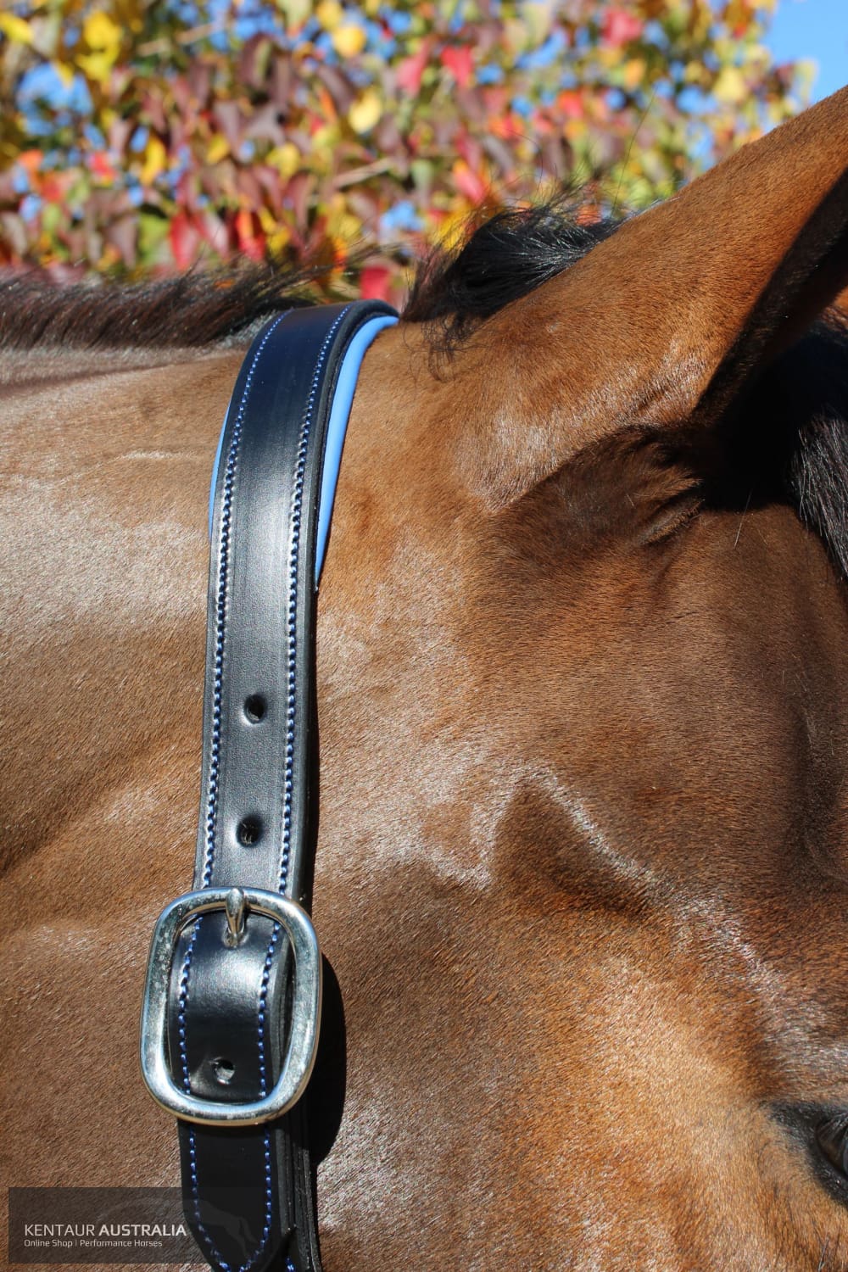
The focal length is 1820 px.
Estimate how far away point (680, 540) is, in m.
0.43
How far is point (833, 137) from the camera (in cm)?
39.0
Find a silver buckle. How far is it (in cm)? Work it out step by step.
Location: (299, 1002)
Opposite edges: (218, 1124), (246, 888)
Apparent span = sqrt((246 - 218)^2 + (1124 - 888)^2) = 238 px
Real span ≈ 5.2 cm
Distance from the camera = focal length * real span / apparent span = 1820 * 5.2 / 238 = 39.8 cm
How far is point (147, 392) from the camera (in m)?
0.47
